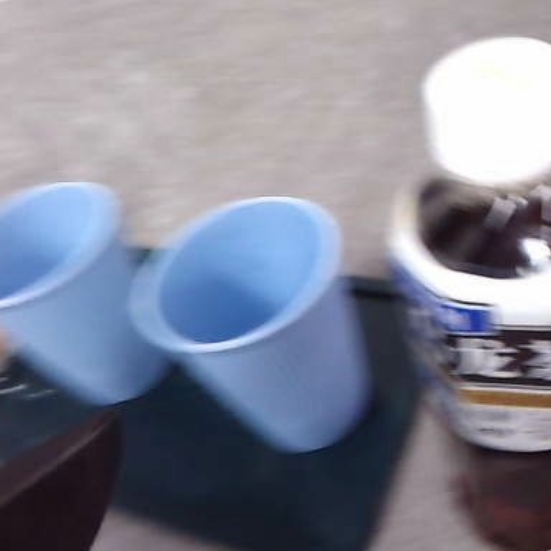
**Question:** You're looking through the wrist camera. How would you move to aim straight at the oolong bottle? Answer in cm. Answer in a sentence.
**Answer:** The move is 3.8 centimetres right and 1.0 centimetres up.

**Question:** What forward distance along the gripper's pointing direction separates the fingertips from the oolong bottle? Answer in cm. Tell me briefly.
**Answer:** Roughly 3.5 centimetres ahead of the tips.

